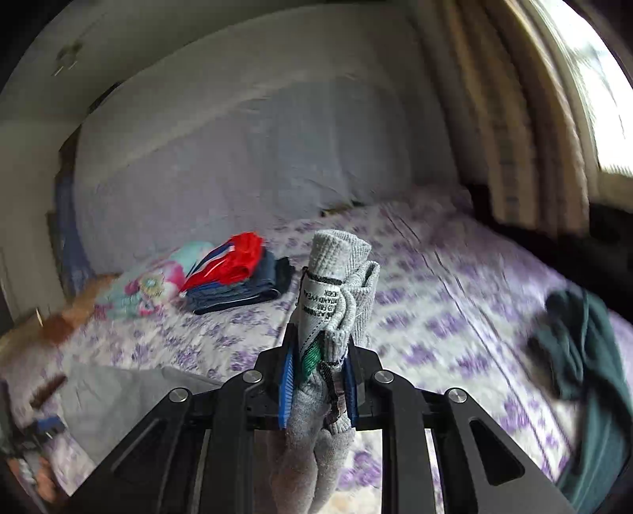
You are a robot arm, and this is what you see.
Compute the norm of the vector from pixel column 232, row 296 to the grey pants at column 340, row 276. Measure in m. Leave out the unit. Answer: 0.518
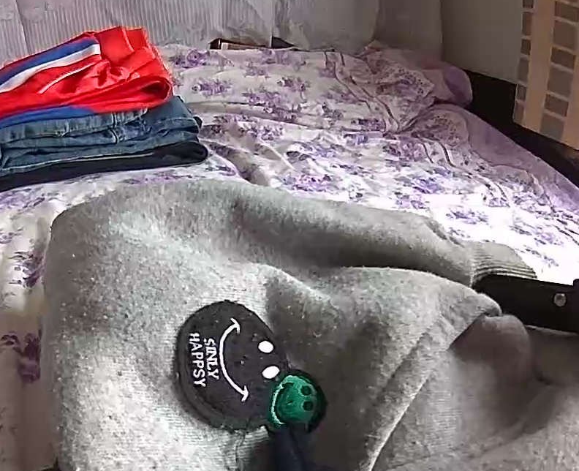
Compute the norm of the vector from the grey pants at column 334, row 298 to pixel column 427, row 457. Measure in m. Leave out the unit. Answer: 0.055
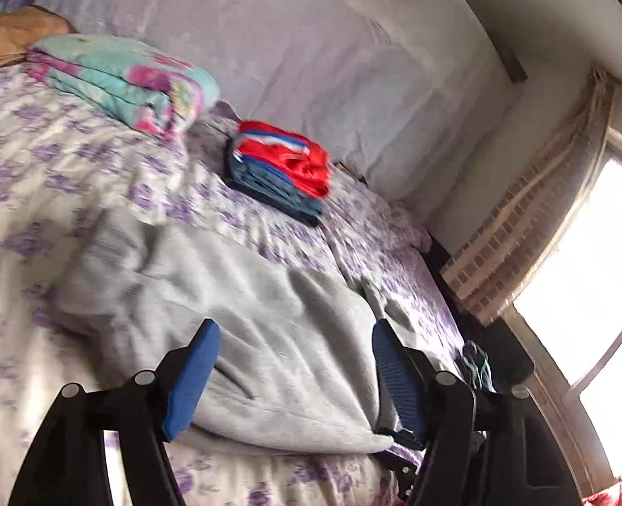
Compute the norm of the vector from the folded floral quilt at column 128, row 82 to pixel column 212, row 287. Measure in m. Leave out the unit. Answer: 0.439
